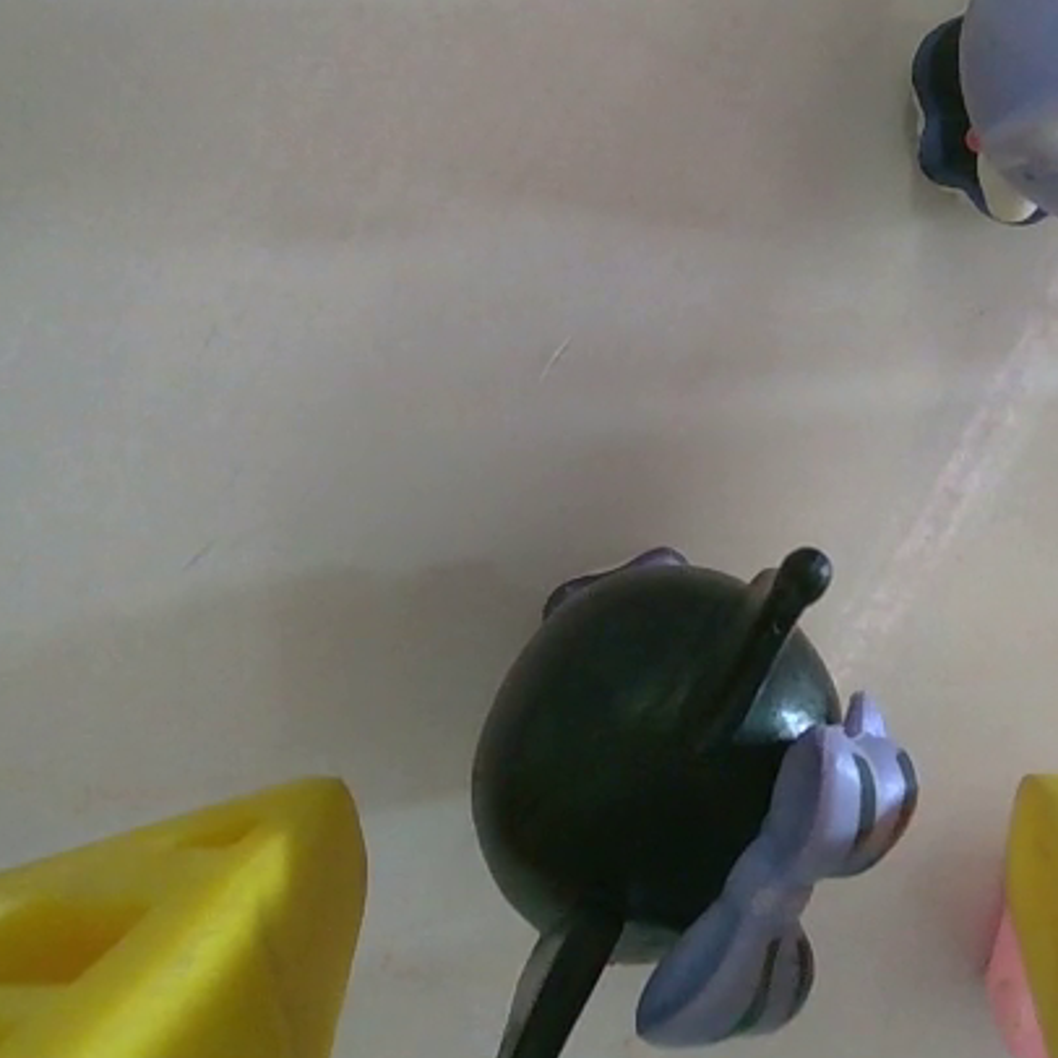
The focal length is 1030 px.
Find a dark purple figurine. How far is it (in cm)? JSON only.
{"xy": [676, 777], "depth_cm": 8.4}
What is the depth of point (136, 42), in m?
0.116
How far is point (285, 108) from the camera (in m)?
0.119
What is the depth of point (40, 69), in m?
0.115
